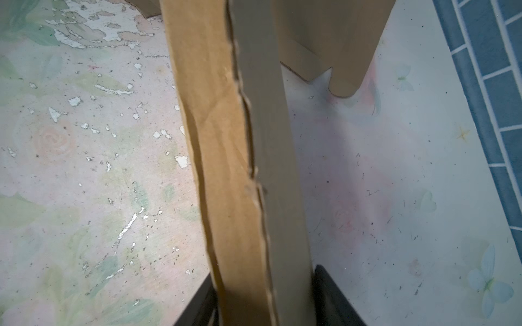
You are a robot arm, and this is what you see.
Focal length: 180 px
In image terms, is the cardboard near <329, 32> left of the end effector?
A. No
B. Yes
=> A
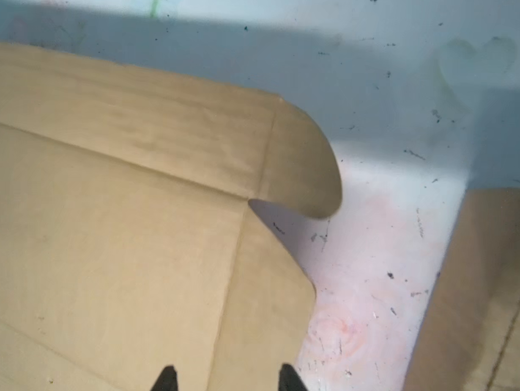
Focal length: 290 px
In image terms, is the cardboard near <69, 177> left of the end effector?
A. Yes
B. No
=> A
